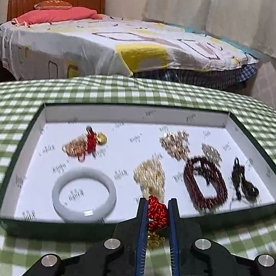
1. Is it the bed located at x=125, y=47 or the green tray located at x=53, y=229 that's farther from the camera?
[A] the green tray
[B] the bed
B
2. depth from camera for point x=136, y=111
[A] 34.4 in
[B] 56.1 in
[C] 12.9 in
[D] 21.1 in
C
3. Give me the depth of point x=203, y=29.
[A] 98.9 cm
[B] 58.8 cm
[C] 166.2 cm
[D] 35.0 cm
C
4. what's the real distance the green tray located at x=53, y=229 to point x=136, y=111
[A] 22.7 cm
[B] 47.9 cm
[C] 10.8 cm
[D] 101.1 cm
A
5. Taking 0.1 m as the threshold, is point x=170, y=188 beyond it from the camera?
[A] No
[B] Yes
B
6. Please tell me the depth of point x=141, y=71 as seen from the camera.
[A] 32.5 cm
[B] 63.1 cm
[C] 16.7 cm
B
